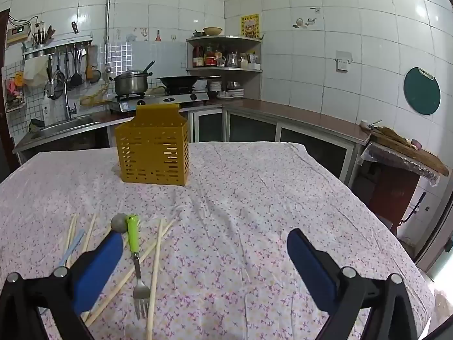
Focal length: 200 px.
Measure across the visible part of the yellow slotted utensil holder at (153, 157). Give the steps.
Real span ≈ 18.9 cm
Opposite edges: (149, 184), (154, 103)
Span in pixels = √((154 − 149)² + (184 − 103)²) = 81 px
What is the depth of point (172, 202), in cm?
37.8
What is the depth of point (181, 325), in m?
0.17
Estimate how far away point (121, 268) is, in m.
0.23
